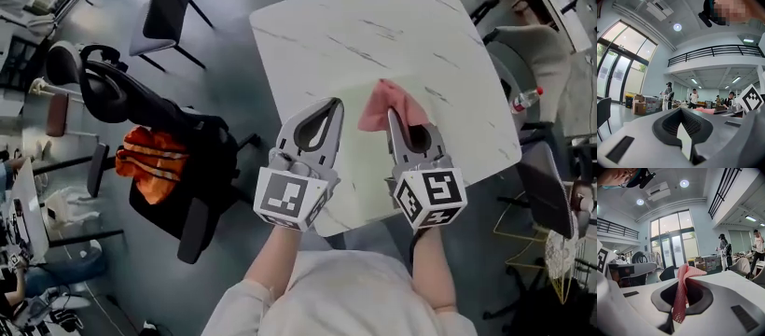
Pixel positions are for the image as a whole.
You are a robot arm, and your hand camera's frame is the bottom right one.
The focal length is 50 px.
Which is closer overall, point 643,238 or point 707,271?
point 707,271

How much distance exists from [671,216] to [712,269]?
15.326 ft

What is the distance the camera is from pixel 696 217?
2.960 metres

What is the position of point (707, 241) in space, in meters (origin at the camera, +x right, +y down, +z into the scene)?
(1.605, -0.650, 2.812)

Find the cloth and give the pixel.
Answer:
(681,294)

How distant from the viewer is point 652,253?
340.5 centimetres

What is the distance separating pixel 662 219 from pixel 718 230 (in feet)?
14.242

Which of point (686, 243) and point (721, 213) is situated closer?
point (721, 213)

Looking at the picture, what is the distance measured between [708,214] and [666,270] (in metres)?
4.213

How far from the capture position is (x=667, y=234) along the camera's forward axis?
355.2 centimetres

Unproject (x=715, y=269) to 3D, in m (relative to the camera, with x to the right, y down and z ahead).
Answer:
(1.754, 0.878, 2.138)

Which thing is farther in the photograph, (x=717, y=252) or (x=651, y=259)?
(x=651, y=259)

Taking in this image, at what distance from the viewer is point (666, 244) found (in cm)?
358.5

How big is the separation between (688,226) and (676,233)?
0.955m

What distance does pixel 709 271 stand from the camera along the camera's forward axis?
2.104 m

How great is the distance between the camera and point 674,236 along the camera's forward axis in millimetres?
3482

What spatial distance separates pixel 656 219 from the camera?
378.9 centimetres

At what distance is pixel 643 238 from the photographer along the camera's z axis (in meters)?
3.640
